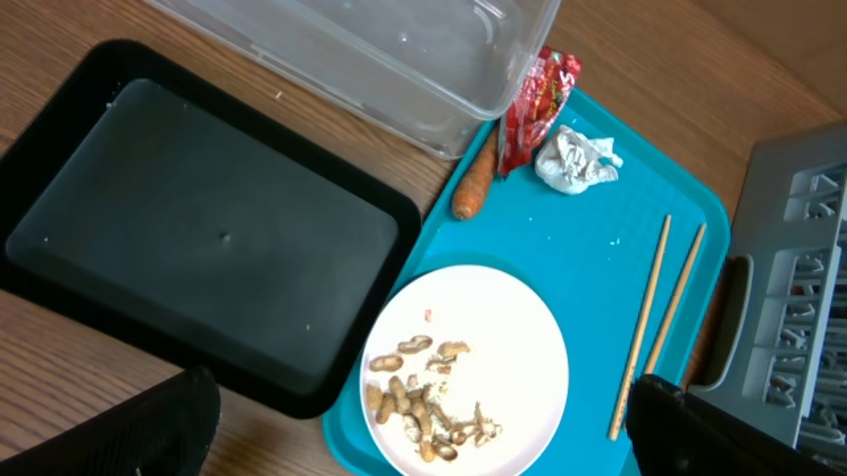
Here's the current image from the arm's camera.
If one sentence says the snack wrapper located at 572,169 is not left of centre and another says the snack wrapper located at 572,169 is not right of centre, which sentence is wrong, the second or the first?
The second.

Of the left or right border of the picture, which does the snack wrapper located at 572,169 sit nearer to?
Right.

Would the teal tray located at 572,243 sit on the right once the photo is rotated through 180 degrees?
No.

